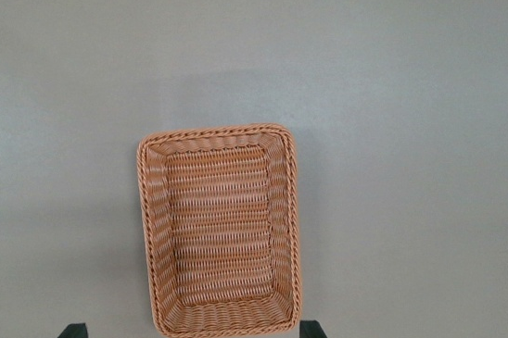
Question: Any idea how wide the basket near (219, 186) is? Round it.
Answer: 24 cm.

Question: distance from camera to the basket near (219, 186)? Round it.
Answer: 61 cm.

